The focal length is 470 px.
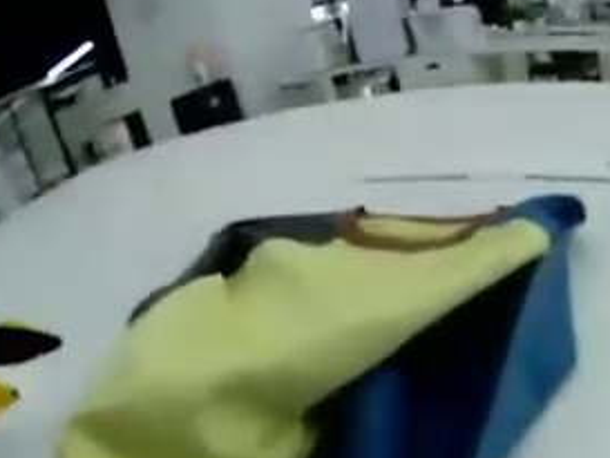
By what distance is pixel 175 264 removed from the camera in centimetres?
43.5

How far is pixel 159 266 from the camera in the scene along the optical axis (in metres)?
0.443

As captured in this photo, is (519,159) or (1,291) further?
(1,291)

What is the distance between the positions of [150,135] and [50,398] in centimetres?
323.4

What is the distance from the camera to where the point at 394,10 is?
224.5 cm

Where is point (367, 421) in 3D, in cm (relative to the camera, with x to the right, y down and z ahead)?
(2.1, 6.4, 14.6)

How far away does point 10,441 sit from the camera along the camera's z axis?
0.817ft

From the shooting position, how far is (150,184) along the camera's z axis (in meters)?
0.900

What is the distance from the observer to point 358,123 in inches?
32.30

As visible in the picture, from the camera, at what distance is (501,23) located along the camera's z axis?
15.337ft

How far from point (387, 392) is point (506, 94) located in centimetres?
80.6

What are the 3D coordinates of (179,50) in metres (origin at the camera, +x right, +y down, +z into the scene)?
(-0.808, -1.181, 2.823)

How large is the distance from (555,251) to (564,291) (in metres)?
0.028

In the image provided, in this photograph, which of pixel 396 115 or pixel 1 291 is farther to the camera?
pixel 396 115

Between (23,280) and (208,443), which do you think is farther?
(23,280)

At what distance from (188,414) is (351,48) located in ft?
8.580

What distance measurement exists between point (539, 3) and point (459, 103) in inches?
213.90

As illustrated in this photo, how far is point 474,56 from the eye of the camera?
214.8 cm

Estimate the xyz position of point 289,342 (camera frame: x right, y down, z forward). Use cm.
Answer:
(-0.6, 4.0, 16.2)

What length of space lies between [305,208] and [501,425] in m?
0.345

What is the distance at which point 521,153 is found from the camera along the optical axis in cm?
46.6

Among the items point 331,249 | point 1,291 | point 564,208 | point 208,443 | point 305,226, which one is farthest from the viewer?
point 1,291

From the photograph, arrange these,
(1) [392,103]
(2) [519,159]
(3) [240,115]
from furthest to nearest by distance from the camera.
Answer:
(3) [240,115]
(1) [392,103]
(2) [519,159]
